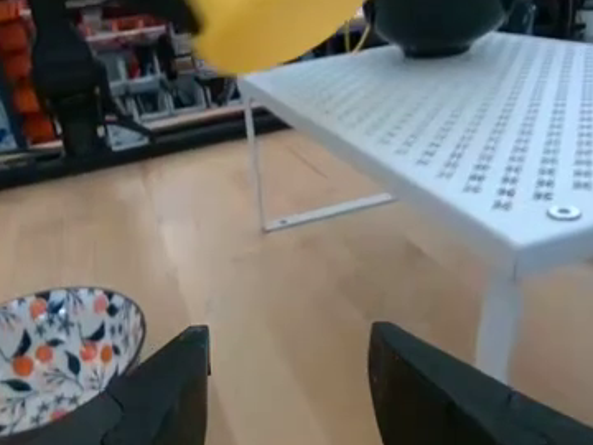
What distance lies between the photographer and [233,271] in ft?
1.41

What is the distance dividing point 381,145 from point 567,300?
0.19m

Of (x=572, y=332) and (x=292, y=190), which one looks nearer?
(x=572, y=332)

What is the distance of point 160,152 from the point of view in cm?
70.9

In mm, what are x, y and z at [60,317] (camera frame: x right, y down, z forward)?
(-146, 58, 314)

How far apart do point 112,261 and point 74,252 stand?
48 millimetres

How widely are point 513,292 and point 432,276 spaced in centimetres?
23.1

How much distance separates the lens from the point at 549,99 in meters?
0.29

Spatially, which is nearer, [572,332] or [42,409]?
[42,409]

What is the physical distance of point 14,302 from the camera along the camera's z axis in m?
0.30

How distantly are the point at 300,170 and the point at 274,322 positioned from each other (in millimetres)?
280

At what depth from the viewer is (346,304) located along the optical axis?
37.9cm

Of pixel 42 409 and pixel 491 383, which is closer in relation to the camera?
pixel 491 383

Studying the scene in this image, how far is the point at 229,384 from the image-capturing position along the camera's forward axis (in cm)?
31.1

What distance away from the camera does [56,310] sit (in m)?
0.31

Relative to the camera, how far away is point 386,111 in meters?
0.30

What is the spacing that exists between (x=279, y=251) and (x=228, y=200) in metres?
0.13

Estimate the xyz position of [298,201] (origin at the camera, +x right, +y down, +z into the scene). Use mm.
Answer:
(1, -20, 540)

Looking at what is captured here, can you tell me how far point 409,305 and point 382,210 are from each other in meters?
0.15

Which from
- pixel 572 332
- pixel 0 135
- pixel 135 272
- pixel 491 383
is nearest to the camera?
pixel 491 383

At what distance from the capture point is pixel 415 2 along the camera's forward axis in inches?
14.53

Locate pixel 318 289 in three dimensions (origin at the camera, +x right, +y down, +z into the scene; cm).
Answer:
(1.5, 4.9, 39.7)

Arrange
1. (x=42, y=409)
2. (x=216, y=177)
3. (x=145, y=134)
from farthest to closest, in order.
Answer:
(x=145, y=134)
(x=216, y=177)
(x=42, y=409)
